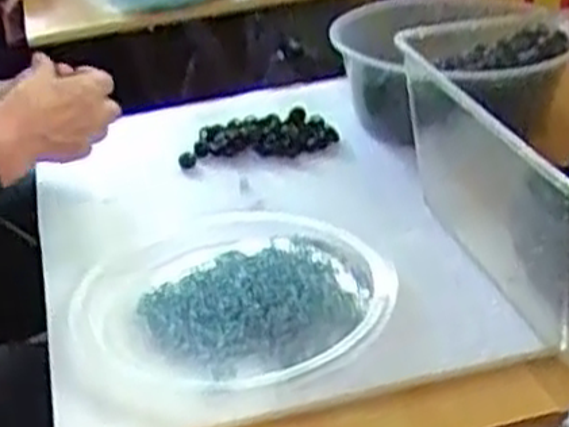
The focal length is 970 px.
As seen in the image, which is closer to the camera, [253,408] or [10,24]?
[253,408]

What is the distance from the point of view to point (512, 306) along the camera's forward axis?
72.2 cm

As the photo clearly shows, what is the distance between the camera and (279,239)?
2.650 ft

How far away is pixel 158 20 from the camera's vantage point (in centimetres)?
133.0

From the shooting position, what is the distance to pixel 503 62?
0.94 meters

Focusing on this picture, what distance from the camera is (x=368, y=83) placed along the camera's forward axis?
0.99m

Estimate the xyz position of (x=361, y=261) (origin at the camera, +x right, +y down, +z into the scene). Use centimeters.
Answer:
(6.0, 3.8, 76.1)

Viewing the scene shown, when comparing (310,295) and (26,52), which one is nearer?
(310,295)

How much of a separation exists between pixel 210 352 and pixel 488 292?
0.21 m

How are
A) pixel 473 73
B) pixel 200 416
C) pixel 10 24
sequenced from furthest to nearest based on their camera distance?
pixel 10 24 > pixel 473 73 > pixel 200 416

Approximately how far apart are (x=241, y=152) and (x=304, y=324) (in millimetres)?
330

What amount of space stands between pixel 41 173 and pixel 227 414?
1.111 feet

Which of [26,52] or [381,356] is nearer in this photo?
[381,356]

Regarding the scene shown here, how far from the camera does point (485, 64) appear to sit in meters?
0.93

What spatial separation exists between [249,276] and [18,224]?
0.26 m

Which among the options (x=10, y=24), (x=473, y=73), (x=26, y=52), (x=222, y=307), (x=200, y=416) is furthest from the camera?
(x=10, y=24)

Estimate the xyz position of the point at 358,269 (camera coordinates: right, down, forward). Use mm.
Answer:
(58, 44, 760)

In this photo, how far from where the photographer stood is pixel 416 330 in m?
0.71

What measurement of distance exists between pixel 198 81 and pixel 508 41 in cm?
77.0

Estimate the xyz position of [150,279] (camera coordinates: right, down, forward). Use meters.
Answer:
(-0.103, 0.050, 0.740)

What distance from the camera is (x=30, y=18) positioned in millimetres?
1286

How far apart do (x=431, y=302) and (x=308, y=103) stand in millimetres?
373

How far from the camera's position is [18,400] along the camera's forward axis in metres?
0.81
